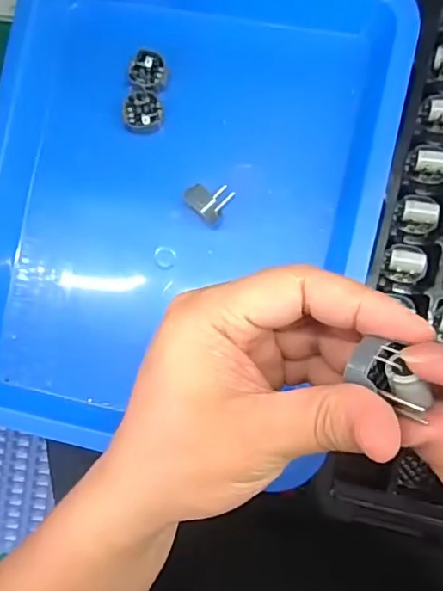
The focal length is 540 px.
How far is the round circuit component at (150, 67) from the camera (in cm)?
37.6
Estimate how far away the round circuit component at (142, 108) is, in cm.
37.7
